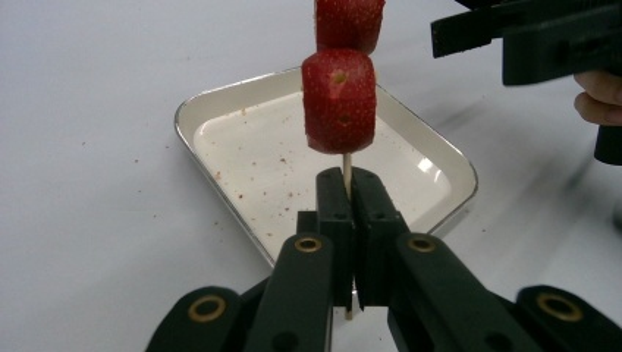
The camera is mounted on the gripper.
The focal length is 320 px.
Quick check: is the strawberry @ (338, 69) too wide for fingers that open to 1.8 in? (Y/N)
N
If the strawberry @ (338, 69) were picked up and set down at the white tray @ (241, 121), which way would it have moved across the image: left or right?
left
So to get the white tray @ (241, 121) to the strawberry @ (338, 69), are we moving it closer to the camera or farther from the camera?
closer
